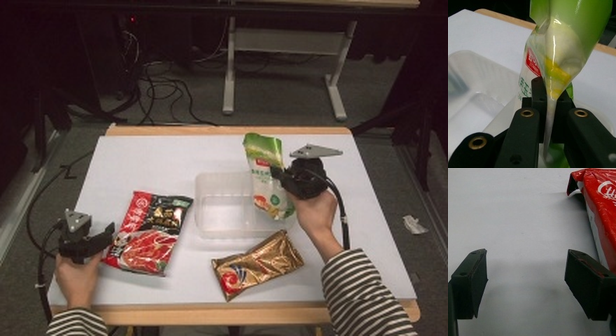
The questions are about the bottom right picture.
Query: What's the camera's distance to the surface at (547, 261)? Measure in m.
Result: 0.133 m
Query: What's the camera's distance to the surface at (495, 181)? Measure in m.
Result: 0.199 m
Query: What's the camera's distance to the surface at (571, 271)? Measure in m.
Result: 0.093 m
Query: What's the camera's distance to the surface at (477, 200)? Measure in m.
Result: 0.175 m
Query: What's the camera's distance to the surface at (591, 309)? Measure in m.
Result: 0.075 m
Query: What's the camera's distance to the surface at (512, 187)? Measure in m.
Result: 0.193 m
Query: Now find how far the surface at (495, 181) is from the surface at (547, 261). Measure in m.
Result: 0.137 m
